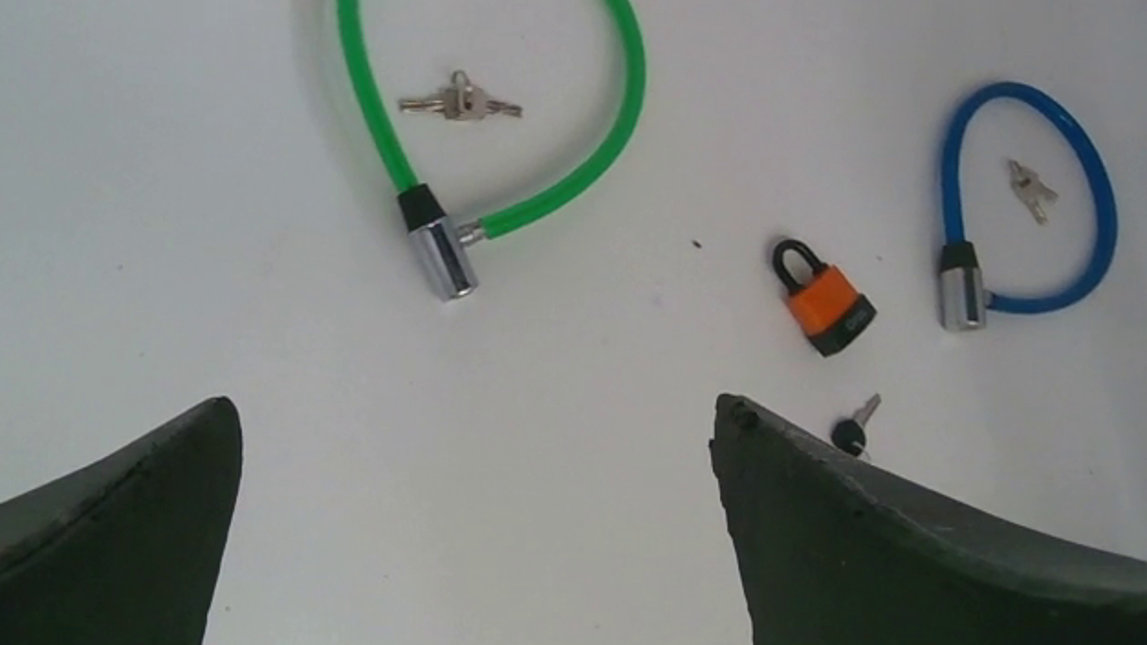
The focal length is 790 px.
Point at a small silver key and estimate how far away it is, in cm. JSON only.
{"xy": [1028, 189], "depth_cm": 60.5}
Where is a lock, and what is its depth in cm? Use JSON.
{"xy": [829, 308], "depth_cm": 47.6}
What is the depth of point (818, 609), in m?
0.101
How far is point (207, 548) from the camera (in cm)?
12.9
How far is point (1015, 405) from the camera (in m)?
0.547
